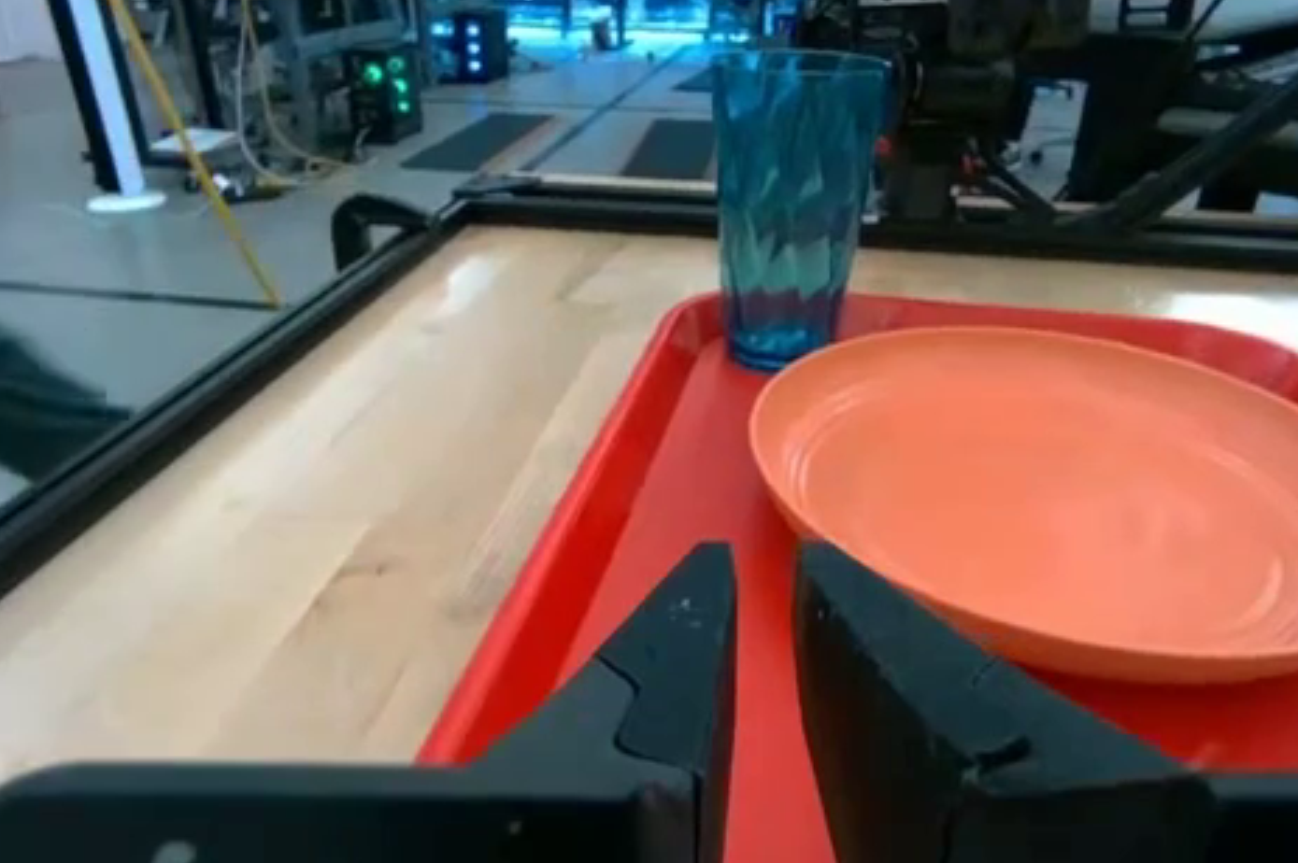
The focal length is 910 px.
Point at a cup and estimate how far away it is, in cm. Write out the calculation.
Location: (794, 96)
Edges: (719, 210), (862, 210)
Span in pixels = 862 − 719 = 143 px
Physical span ≈ 7.3 cm
Depth = focal length × physical span ÷ span in pixels = 910 × 7.3 ÷ 143 = 46.5 cm
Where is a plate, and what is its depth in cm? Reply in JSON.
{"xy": [1156, 533], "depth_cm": 36.7}
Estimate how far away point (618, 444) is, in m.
0.385
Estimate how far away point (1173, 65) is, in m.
0.857
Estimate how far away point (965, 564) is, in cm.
35.2
